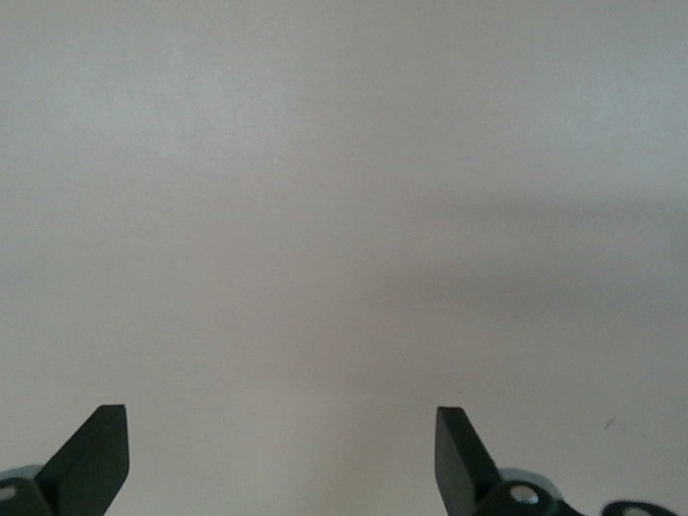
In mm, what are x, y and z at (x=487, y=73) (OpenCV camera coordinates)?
(159, -206, 585)

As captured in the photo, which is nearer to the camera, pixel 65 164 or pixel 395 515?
pixel 65 164

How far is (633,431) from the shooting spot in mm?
673

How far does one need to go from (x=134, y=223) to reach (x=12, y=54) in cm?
24.0

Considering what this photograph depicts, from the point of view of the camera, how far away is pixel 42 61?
0.580m

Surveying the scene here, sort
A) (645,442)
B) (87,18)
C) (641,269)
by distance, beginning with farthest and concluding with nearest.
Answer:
(645,442)
(641,269)
(87,18)

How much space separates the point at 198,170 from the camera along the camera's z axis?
60.7cm

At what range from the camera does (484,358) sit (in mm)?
654

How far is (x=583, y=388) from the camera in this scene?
2.171ft

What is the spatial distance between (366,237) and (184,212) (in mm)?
220

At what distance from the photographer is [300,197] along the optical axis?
2.013ft

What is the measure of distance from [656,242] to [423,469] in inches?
15.51

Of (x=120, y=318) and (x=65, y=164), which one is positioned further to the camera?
(x=120, y=318)

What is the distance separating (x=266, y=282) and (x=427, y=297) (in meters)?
0.195

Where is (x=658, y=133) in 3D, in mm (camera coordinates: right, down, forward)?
(353, -141, 599)

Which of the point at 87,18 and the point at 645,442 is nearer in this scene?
the point at 87,18

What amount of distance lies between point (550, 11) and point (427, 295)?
0.345 meters

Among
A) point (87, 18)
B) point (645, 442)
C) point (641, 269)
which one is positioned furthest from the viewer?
point (645, 442)

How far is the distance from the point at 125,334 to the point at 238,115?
12.13 inches

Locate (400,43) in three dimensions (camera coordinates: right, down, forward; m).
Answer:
(0.063, -0.239, 0.579)

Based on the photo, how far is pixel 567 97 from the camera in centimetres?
59.1

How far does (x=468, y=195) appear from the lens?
0.613m

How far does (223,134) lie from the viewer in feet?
1.963
